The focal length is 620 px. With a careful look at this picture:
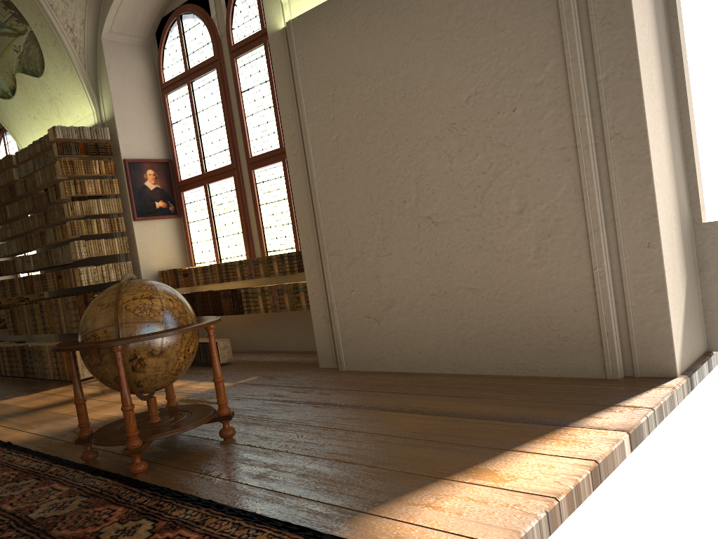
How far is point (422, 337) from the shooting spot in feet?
20.8

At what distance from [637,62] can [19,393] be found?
355 inches

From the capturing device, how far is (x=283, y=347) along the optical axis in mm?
9373

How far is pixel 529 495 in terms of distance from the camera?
124 inches

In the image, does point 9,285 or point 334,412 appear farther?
point 9,285

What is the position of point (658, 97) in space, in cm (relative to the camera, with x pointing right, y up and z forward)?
(242, 149, 501)

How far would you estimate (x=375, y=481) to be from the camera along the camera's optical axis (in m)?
3.67

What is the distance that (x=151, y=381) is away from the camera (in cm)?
469

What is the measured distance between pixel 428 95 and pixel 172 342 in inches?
128

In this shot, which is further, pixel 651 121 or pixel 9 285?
pixel 9 285

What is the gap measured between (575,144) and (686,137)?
1.15 metres

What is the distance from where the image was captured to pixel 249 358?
914 cm

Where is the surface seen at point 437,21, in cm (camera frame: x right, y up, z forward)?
(72, 239, 570)

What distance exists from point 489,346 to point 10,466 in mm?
4246

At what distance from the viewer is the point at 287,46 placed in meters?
7.13

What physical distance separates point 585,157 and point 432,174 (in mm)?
1486

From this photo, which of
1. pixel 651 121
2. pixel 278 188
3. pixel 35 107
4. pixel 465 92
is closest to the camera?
pixel 651 121

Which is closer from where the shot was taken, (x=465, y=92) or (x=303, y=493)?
(x=303, y=493)

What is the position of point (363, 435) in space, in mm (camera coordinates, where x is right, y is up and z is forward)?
(34, -1132, 4589)

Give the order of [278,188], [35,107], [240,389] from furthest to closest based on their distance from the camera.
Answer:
1. [35,107]
2. [278,188]
3. [240,389]

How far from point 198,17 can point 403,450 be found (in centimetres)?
791

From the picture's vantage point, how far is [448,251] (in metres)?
5.99

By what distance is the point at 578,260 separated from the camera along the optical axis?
5.15m
